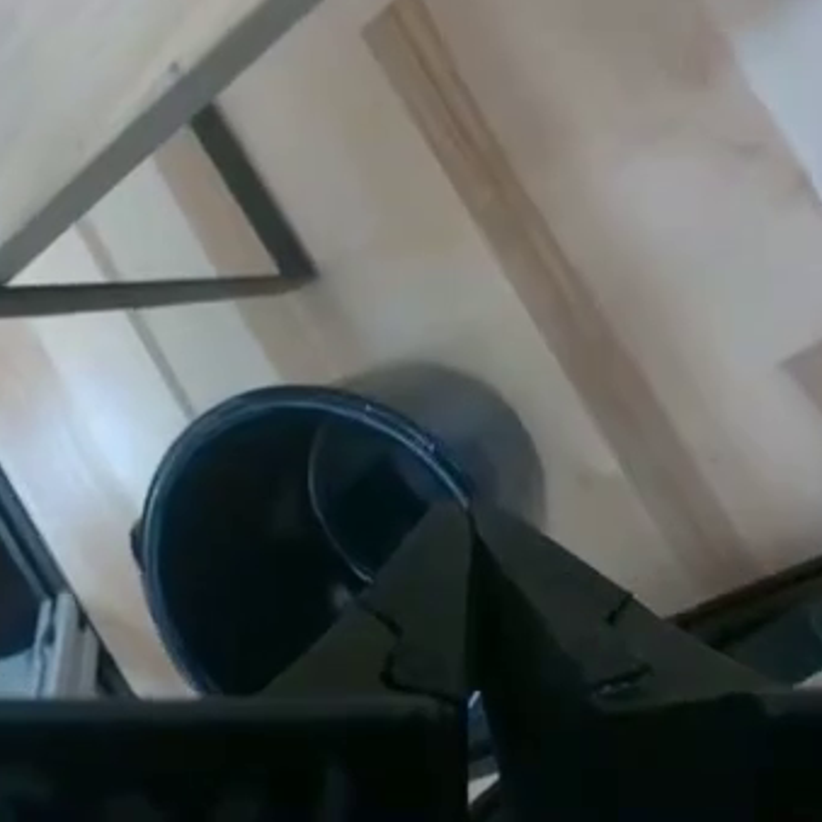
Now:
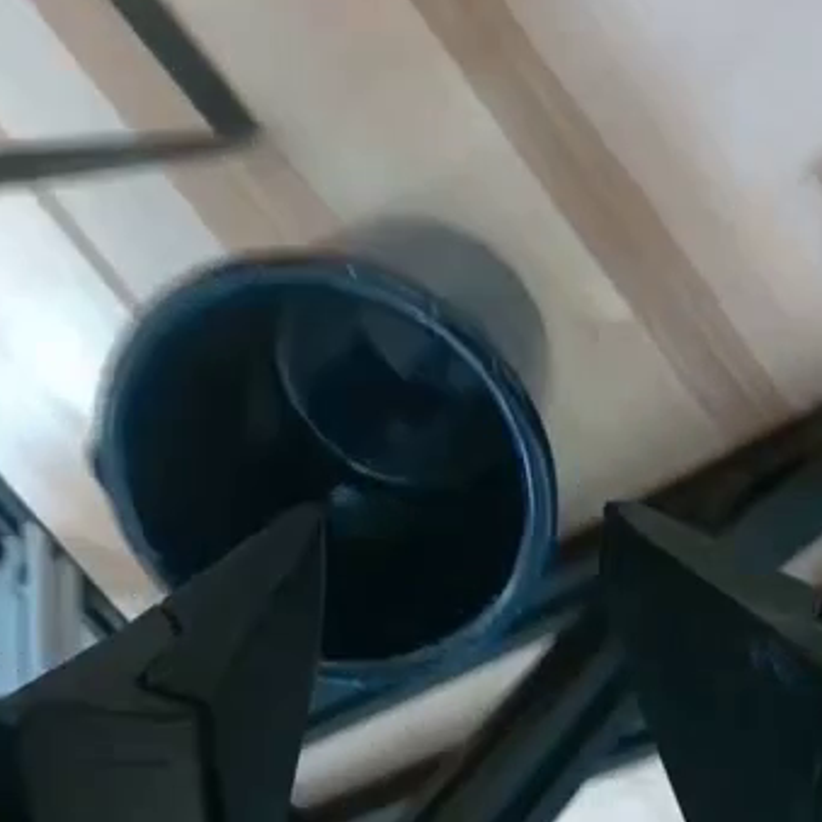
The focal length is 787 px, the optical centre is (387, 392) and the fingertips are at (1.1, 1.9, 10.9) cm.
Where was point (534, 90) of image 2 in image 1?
[550, 271]
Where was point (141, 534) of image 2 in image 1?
[165, 613]
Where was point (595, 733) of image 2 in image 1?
out of view
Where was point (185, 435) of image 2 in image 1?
[215, 526]
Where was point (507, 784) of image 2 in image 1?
out of view
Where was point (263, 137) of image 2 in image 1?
[320, 283]
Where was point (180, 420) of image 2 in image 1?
[213, 513]
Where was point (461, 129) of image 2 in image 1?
[486, 296]
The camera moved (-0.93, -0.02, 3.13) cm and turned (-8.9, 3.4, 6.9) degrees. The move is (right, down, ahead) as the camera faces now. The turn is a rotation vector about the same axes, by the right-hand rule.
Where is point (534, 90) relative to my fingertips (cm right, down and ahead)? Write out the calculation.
Match in image 1: (550, 271)
Lens distortion: small
Without the rotation = (550, 271) rotated by (8.9, -3.4, -6.9) degrees = (484, 127)
Shift in x = 484 - 534 = -50 px
Pixels from centre = 484 - 387 = 97 px
Depth = (focal length * move right - pixels from centre * move ahead) / shift = (787 * (-0.93) - 97 * 3.13) / (-50) = (-731.91 - 303.61) / (-50) = -1035.52 / (-50) = 20.7 cm
Right of the camera = (x - centre x) * depth / focal length = (534 - 387) * 20.7 / 787 = 3.9 cm
Down from the camera = (y - centre y) * depth / focal length = (90 - 392) * 20.7 / 787 = -7.9 cm
Offset = (right, down, depth) - fingertips = (3.9, -7.9, 20.7) - (1.1, 1.9, 10.9) = (2.8, -9.8, 9.8) cm
Between the fingers? no
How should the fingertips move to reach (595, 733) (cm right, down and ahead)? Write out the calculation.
Match in image 1: out of view, so can't triangulate
Depth by eye ≈ 17.9 cm
Right of the camera = (x - centre x) * depth / focal length = (595 - 387) * 17.9 / 787 = 4.7 cm
Down from the camera = (y - centre y) * depth / focal length = (733 - 392) * 17.9 / 787 = 7.8 cm
Offset = (right, down, depth) - fingertips = (4.7, 7.8, 17.9) - (1.1, 1.9, 10.9) = (3.6, 5.9, 7.0) cm
Between the fingers? no
